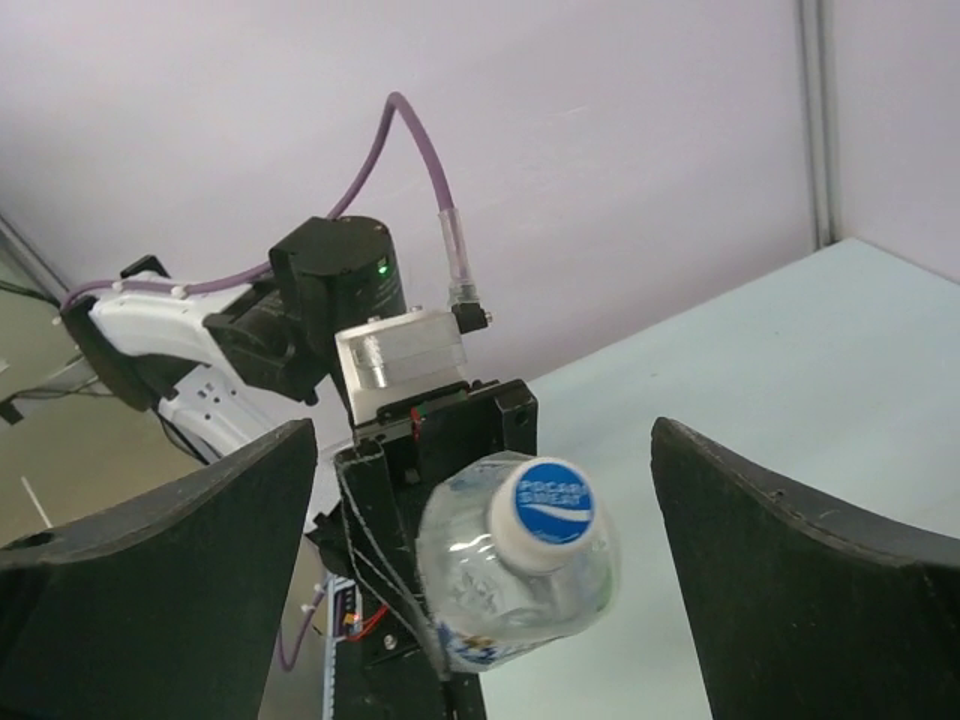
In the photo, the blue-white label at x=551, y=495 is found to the right of the gripper.
